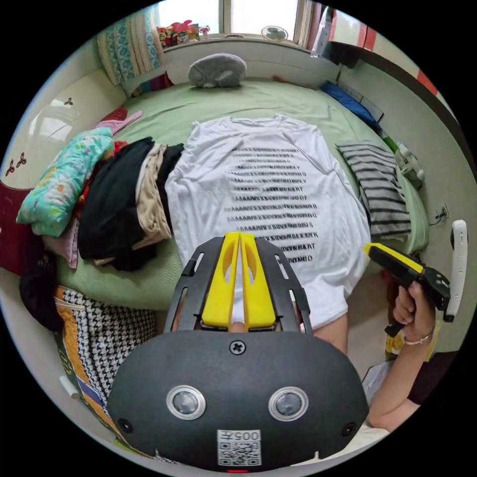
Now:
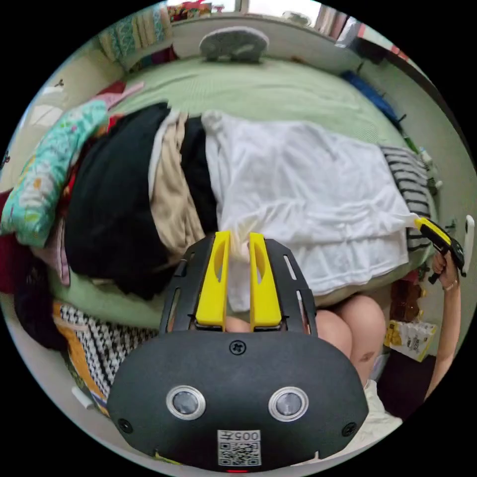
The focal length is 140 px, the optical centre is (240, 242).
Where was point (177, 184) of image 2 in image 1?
[151, 192]
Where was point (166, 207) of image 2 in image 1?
[144, 206]
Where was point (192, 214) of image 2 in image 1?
[160, 211]
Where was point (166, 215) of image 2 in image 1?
[144, 210]
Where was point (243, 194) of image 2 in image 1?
[197, 198]
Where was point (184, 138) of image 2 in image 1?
[162, 164]
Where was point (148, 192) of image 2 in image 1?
[135, 197]
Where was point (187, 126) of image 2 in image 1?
[165, 155]
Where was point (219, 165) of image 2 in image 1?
[182, 180]
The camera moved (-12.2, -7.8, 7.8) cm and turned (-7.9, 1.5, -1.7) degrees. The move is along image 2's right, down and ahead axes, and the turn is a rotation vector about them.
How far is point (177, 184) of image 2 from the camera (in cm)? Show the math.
Same point in image 1: (151, 192)
Lens distortion: too large to triangulate
Depth by eye ≈ 17.3 cm
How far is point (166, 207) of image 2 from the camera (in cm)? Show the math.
Same point in image 1: (144, 206)
Lens distortion: too large to triangulate
Depth by eye ≈ 17.1 cm
